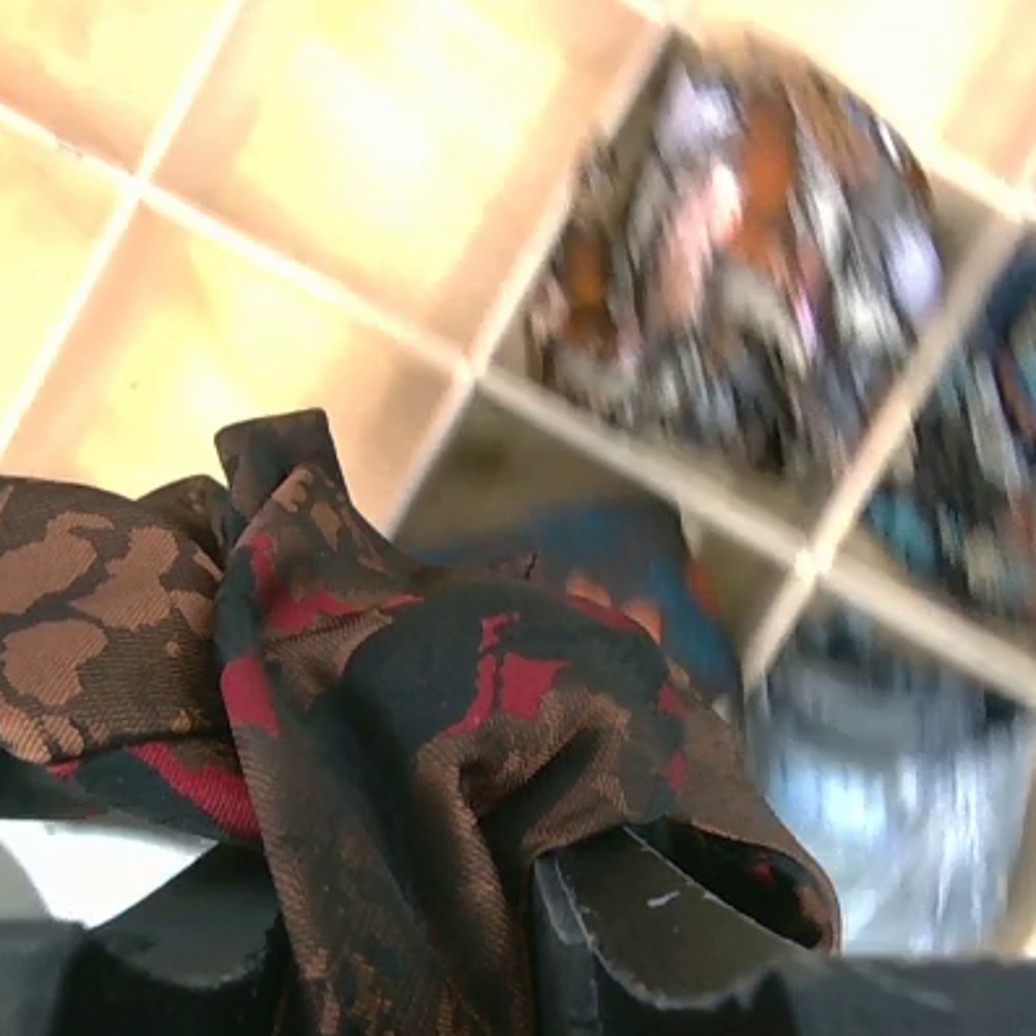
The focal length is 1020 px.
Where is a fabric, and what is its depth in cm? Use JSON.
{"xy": [737, 290], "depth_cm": 24.4}
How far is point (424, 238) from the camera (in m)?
0.321
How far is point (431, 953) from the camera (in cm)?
8.3
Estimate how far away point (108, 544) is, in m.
0.100
